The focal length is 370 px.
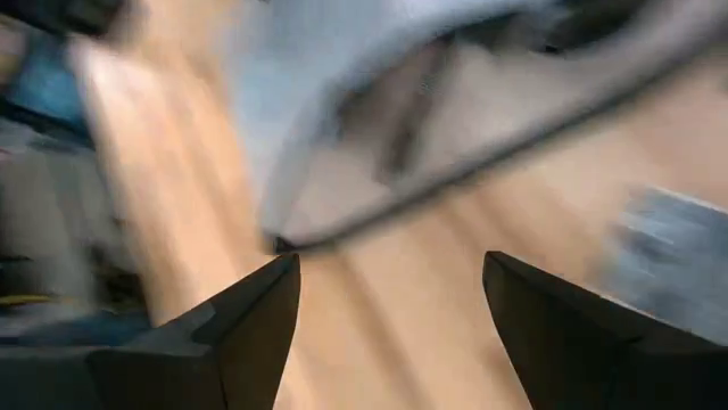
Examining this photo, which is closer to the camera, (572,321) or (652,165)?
(572,321)

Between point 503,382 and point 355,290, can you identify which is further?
point 355,290

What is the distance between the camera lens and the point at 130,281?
14.88 inches

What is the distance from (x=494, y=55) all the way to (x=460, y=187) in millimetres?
83

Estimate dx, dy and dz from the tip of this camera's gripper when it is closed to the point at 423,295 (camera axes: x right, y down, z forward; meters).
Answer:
(0.030, 0.039, 0.131)

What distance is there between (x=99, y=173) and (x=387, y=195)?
37.5 cm

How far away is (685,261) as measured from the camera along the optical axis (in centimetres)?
17.8

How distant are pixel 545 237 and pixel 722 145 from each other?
0.089 meters

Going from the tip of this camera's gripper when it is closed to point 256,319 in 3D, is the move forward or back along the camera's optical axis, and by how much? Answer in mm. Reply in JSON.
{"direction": "back", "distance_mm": 39}

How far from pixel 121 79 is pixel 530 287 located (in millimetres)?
491

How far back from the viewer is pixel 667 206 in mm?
182

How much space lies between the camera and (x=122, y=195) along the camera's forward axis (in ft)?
1.343

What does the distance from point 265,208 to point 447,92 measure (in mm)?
169

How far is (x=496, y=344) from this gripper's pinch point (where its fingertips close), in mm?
143

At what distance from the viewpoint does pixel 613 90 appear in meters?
0.195

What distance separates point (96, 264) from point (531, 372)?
1.390 ft

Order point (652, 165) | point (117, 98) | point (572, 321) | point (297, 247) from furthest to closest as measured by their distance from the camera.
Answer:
point (117, 98) → point (297, 247) → point (652, 165) → point (572, 321)

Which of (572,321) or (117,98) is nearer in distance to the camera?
(572,321)

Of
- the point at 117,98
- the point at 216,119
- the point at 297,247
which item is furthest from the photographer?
the point at 117,98

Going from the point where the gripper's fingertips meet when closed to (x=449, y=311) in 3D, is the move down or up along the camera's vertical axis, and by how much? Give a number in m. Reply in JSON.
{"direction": "down", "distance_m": 0.047}

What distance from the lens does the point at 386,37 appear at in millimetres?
262

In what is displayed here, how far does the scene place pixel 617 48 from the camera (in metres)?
0.196

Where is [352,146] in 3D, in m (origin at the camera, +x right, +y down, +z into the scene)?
(-0.007, -0.044, 0.271)

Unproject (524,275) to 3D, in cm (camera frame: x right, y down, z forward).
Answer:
(3.9, 1.6, 8.7)

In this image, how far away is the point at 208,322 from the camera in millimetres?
63

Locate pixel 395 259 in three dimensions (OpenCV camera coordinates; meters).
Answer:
(0.023, 0.036, 0.251)

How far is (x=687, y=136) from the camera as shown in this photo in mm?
180
